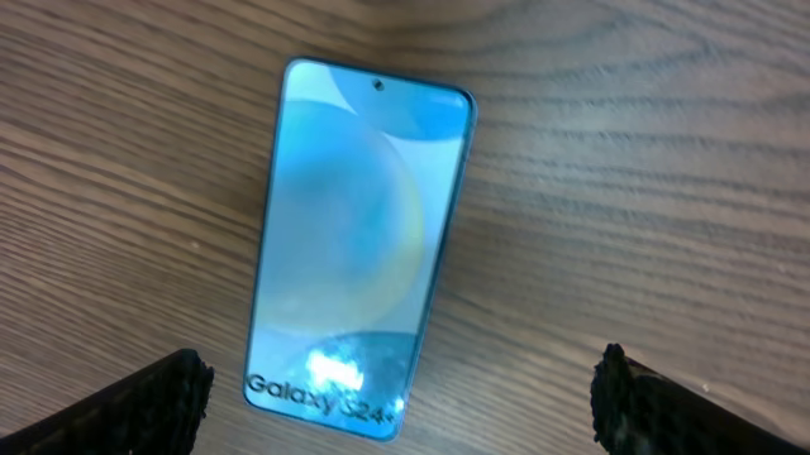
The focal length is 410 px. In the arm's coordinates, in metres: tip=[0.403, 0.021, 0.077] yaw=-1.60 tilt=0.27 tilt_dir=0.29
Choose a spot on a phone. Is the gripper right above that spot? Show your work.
Phone: at (375, 127)
Where the gripper would land: (419, 275)
Gap right in the image ~ -0.018 m
Gap up in the image ~ 0.059 m
Image right, in the arm's axes = (cos(yaw), sin(yaw)) = (cos(-1.60), sin(-1.60)) = (-0.029, -1.000)
Image up, in the arm's axes = (-sin(yaw), cos(yaw)) = (1.000, -0.029)
Move = gap right * image right + gap up * image up = -0.018 * (-0.029, -1.000) + 0.059 * (1.000, -0.029) = (0.060, 0.016) m
New position = tip + move = (0.403, 0.021) + (0.060, 0.016) = (0.463, 0.037) m
Distance to move = sqrt(0.060**2 + 0.016**2) = 0.062 m
Lined up (within 0.02 m)? 0.062 >= 0.02, so no
